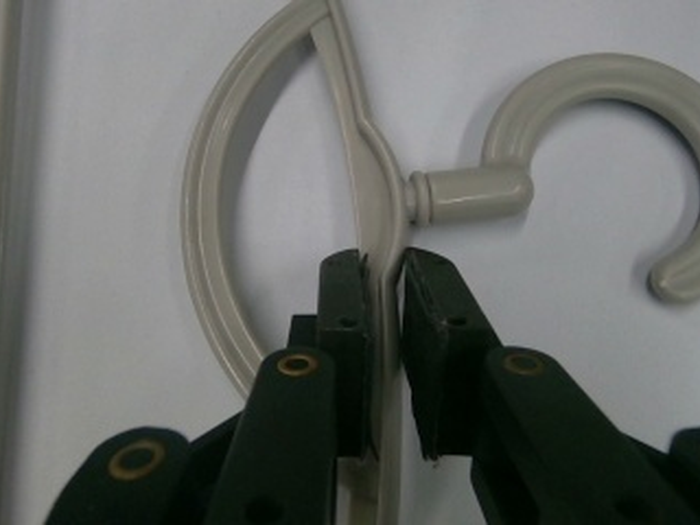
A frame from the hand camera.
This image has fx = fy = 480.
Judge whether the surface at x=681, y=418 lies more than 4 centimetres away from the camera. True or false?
true
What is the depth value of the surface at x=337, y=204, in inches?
3.9
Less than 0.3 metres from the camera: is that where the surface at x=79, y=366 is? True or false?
true
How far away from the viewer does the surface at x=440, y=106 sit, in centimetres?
12.2
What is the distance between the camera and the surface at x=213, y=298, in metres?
0.089
